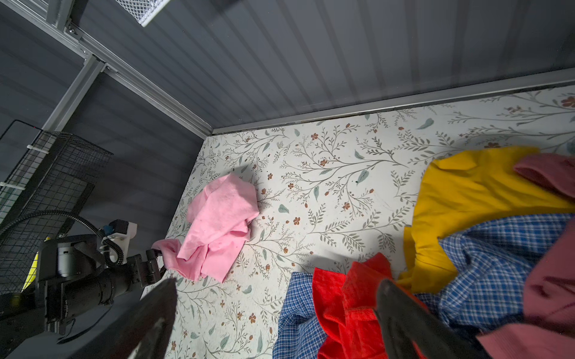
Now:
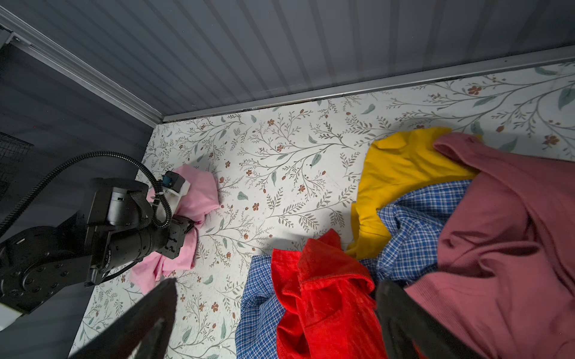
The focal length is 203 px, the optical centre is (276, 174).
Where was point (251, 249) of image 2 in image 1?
[291, 264]
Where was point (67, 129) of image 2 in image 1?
[136, 140]
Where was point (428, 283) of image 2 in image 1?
[510, 336]
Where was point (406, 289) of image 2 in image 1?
[479, 338]
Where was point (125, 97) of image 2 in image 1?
[183, 112]
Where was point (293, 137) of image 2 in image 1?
[338, 152]
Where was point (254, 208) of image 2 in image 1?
[295, 222]
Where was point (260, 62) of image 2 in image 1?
[307, 78]
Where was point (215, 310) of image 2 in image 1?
[252, 321]
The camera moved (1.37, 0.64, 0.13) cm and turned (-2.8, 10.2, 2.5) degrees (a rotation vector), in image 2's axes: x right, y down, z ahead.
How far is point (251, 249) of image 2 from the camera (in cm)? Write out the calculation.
Match in image 1: (291, 264)
Lens distortion: small
With the camera's turn undone = (291, 264) rotated by (2.8, -10.2, -2.5) degrees = (258, 253)
Parallax in x = 258 − 251 = 7 px, too small to triangulate
Depth by eye ≈ 40.5 cm
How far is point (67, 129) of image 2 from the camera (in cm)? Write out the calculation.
Match in image 1: (136, 140)
Lens distortion: small
With the camera's turn undone = (136, 140) rotated by (2.8, -10.2, -2.5) degrees = (71, 131)
Parallax in x = 71 − 67 = 4 px, too small to triangulate
Depth by eye ≈ 56.2 cm
